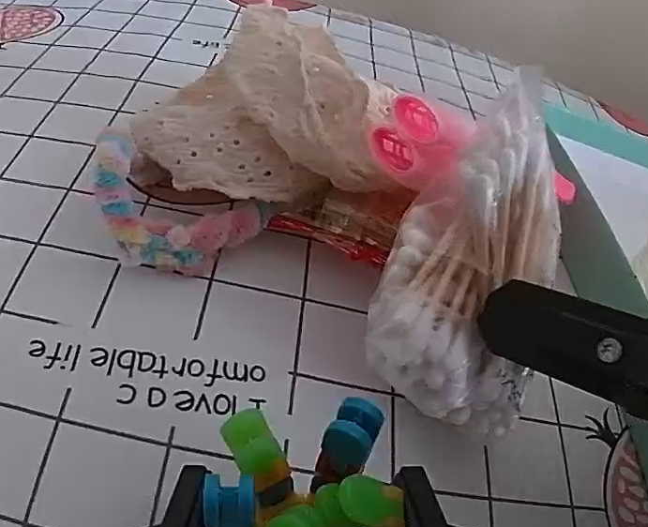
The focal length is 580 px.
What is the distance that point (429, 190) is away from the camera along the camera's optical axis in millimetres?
147

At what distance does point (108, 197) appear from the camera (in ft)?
0.504

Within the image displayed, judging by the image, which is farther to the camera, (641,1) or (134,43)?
(641,1)

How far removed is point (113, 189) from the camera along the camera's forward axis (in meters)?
0.154

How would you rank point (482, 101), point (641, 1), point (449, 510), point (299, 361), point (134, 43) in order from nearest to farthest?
point (449, 510) < point (299, 361) < point (134, 43) < point (482, 101) < point (641, 1)

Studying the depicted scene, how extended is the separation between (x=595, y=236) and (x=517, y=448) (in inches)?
3.87

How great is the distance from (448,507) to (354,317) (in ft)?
0.215

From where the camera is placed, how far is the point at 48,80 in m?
0.239

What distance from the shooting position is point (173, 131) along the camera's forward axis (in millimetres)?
175

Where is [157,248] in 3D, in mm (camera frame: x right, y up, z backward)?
(-48, 5, -162)

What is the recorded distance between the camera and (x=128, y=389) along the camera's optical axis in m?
0.140

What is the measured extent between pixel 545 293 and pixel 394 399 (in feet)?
0.189

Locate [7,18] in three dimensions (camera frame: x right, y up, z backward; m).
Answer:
(-0.184, 0.152, -0.284)

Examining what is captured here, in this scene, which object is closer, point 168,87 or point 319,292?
point 319,292

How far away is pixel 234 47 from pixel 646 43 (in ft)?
1.391

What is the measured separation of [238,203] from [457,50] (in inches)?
10.77

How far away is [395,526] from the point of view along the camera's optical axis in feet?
0.312

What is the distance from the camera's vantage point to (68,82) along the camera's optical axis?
0.789ft

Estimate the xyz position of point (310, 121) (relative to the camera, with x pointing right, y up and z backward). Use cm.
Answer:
(-0.3, 4.0, -15.9)

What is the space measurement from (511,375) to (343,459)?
0.175ft

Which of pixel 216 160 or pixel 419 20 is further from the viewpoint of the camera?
pixel 419 20

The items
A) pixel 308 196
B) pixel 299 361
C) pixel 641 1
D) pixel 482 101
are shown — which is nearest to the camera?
pixel 299 361

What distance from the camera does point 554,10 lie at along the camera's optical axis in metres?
0.423
